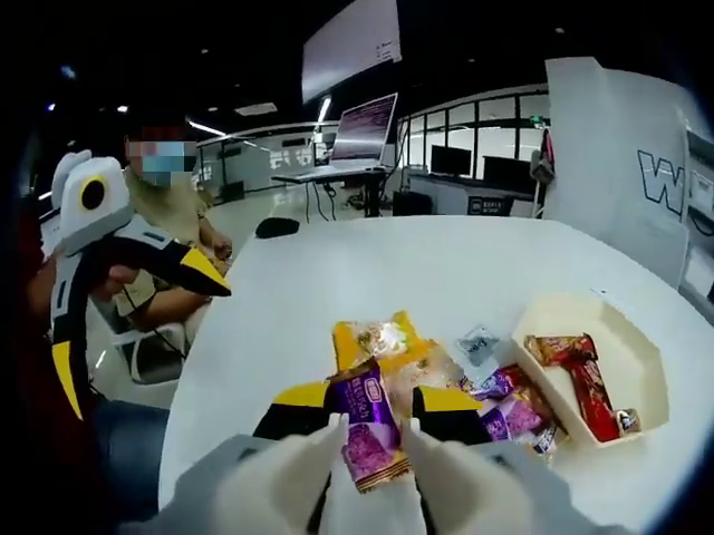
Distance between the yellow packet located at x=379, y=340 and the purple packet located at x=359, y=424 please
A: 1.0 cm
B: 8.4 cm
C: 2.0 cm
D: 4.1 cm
B
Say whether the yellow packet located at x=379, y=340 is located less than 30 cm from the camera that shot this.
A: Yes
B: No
A
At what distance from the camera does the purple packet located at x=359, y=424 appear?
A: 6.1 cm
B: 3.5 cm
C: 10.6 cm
C
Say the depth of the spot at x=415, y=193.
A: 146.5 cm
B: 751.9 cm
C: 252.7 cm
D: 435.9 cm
C
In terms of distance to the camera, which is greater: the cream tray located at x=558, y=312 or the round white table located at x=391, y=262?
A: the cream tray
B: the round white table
B
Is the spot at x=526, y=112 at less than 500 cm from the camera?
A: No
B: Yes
B
